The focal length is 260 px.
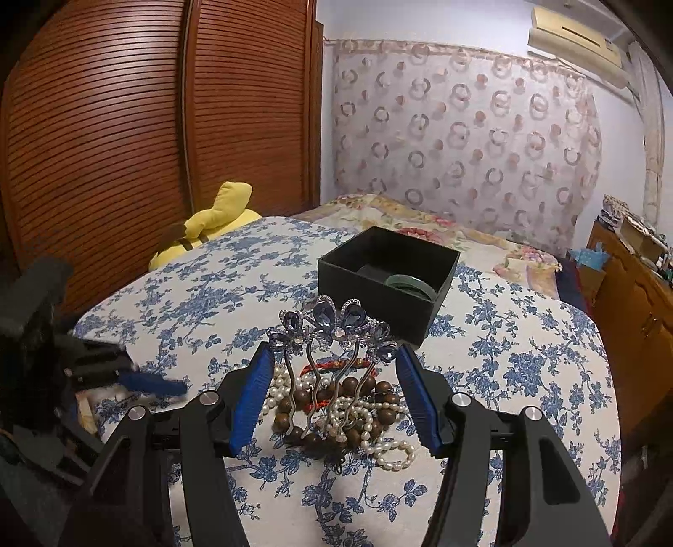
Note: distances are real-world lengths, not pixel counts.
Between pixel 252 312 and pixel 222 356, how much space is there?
0.070 metres

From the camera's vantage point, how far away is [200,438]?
5.7cm

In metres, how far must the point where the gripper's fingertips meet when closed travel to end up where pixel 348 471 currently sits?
0.095

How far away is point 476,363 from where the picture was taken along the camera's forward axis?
0.223 m

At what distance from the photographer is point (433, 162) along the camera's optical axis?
180.1cm

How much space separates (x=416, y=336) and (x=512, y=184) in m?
1.995

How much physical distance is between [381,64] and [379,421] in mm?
2384

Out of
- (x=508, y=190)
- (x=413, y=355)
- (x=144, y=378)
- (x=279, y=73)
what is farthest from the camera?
(x=508, y=190)

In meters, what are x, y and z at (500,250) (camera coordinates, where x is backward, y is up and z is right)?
(-1.094, 0.168, 0.823)

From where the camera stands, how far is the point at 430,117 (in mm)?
1627

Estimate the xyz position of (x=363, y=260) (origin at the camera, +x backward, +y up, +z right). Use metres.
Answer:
(-0.360, 0.032, 0.039)

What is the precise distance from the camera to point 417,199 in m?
2.030

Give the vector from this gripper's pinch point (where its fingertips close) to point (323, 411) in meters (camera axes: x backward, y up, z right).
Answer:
(-0.056, -0.063, -0.011)

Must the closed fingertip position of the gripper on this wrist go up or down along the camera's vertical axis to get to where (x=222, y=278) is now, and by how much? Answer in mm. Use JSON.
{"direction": "up", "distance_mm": 44}

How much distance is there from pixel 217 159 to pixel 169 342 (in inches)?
33.70

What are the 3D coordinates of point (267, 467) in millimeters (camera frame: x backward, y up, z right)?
(-145, -129, -48)

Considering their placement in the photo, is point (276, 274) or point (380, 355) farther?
point (276, 274)

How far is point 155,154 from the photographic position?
637 mm

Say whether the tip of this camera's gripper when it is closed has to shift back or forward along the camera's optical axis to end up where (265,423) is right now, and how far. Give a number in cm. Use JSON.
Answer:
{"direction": "forward", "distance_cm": 4.6}

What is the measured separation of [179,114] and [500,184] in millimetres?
2061

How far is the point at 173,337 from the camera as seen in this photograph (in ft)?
0.796

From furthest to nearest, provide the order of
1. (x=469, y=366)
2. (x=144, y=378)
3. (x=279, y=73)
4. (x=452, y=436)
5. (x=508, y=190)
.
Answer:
(x=508, y=190), (x=279, y=73), (x=469, y=366), (x=144, y=378), (x=452, y=436)

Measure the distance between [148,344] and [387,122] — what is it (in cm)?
221.0

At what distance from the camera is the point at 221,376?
0.209 metres

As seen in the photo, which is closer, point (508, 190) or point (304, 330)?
point (304, 330)

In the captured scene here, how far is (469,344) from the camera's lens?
0.244 m

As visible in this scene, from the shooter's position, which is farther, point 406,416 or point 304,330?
point 406,416
